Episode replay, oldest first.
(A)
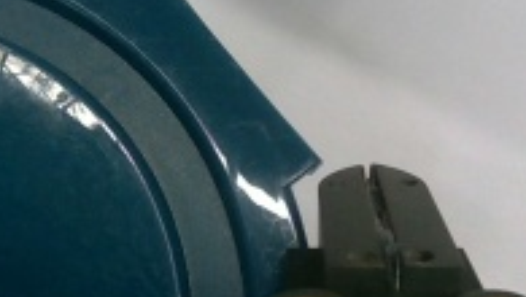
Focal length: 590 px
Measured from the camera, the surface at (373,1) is 18.7 cm away.
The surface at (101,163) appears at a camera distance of 10.8 cm.
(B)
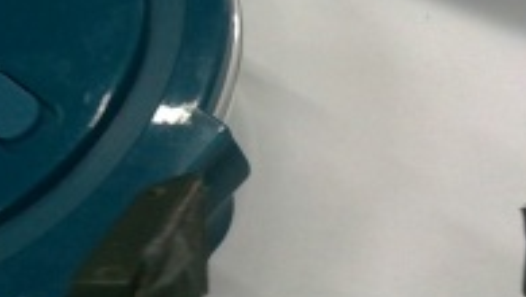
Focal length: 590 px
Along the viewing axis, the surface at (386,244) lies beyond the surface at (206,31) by 3.9 cm.
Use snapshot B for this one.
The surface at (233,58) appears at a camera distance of 13.3 cm.
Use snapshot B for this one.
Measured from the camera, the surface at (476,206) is 17.2 cm away.
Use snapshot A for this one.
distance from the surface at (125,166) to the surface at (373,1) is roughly 11.0 cm
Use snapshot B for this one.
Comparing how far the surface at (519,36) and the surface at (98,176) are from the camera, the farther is the surface at (519,36).
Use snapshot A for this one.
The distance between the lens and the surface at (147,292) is 10.6 cm.
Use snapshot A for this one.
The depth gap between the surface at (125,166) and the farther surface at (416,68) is 7.3 cm.
